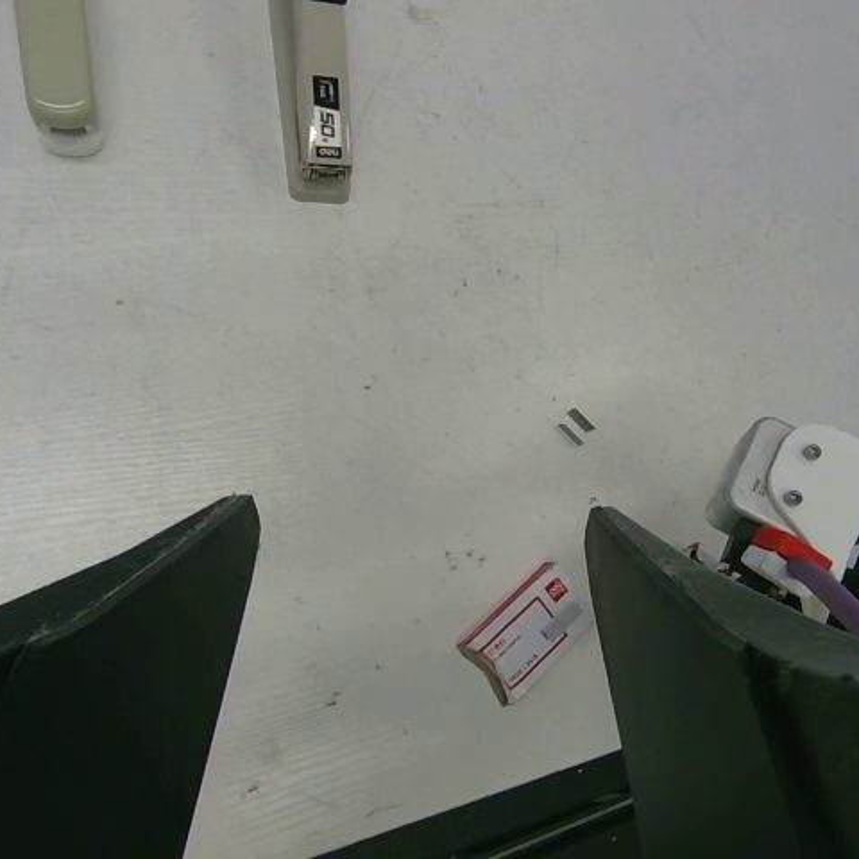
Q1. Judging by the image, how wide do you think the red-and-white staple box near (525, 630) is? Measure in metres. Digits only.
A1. 0.041

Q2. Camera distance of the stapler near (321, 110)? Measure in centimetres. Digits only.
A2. 34.5

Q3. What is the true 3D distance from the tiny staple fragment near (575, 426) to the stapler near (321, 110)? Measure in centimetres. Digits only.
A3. 21.4

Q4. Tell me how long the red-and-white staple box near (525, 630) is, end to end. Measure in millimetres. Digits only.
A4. 61

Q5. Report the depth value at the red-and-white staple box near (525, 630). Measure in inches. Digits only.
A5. 14.1

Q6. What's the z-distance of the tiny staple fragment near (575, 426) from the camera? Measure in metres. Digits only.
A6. 0.403

